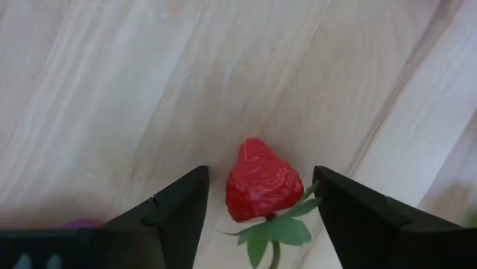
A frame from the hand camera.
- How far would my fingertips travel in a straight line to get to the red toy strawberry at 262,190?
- 2.4 cm.
